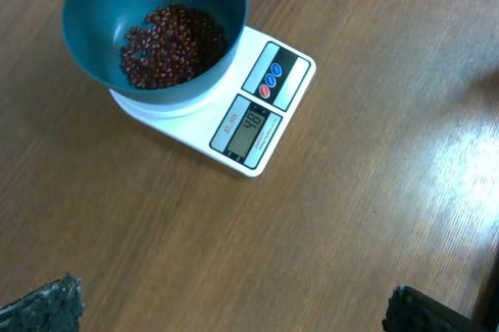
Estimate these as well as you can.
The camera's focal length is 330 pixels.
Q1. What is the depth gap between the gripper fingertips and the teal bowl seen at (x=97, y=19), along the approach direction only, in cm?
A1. 30.0 cm

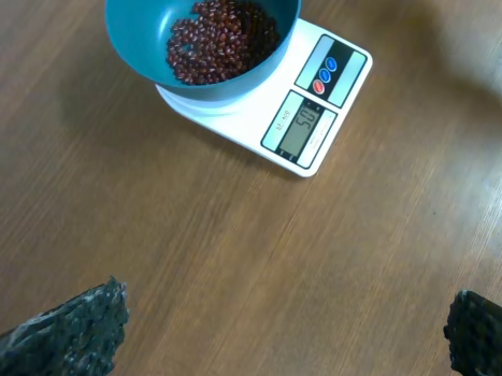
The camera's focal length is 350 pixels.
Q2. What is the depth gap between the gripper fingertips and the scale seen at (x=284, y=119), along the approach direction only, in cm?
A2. 27.5 cm

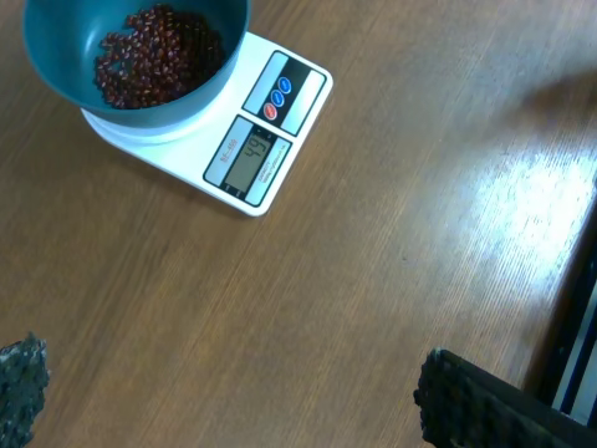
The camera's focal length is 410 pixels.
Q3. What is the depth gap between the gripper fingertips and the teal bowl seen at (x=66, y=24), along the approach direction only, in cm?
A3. 30.0 cm

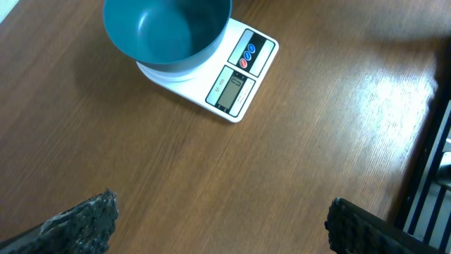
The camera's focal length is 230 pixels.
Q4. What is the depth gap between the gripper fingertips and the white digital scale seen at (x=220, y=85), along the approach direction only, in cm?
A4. 27.6 cm

